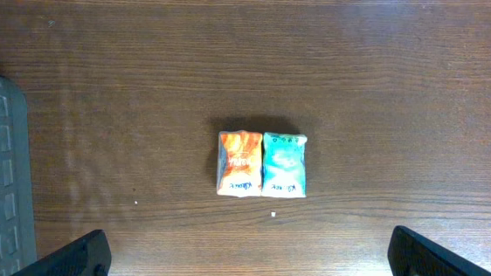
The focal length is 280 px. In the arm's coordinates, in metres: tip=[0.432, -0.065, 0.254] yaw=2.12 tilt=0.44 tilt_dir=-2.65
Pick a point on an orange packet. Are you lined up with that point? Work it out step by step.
Orange packet: at (239, 153)
Going straight down, the gripper lands at: (244, 169)
Offset right in the picture: about -0.006 m
Offset up in the picture: about 0.019 m
Picture right, in the arm's axes = (cos(yaw), sin(yaw)) = (cos(2.12), sin(2.12)) = (-0.522, 0.853)
Picture up, in the arm's axes = (-sin(yaw), cos(yaw)) = (-0.853, -0.522)
Move = offset right * picture right + offset up * picture up = -0.006 * (-0.522, 0.853) + 0.019 * (-0.853, -0.522) = (-0.013, -0.015) m
Target = tip + move = (0.432, -0.065) + (-0.013, -0.015) = (0.419, -0.080) m
Length of the move = sqrt((-0.013)^2 + (-0.015)^2) = 0.01985 m
Lined up (within 0.02 m)? 0.01985 < 0.02, so yes
